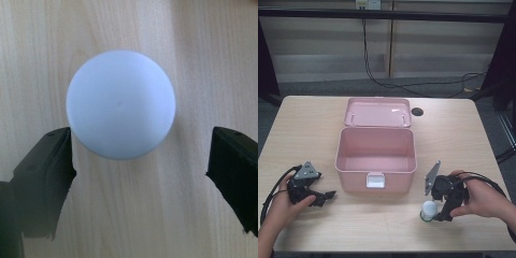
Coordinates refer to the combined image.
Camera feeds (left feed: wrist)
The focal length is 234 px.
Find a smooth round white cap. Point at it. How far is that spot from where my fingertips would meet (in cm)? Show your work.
Where the fingertips would meet: at (138, 146), depth ≈ 11.2 cm
Smooth round white cap: at (120, 105), depth ≈ 8.4 cm
Forward = object depth − fingertip depth = 8.4 − 11.2 = -2.8 cm
Right of the fingertips ≈ -0.8 cm
Down from the fingertips ≈ -1.7 cm
Straight-line distance = √(forward² + right² + down²) = √((-2.8)² + (-0.8)² + (-1.7)²) = 3.4 cm
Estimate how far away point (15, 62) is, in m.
0.139
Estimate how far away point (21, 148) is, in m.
0.145
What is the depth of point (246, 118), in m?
0.136
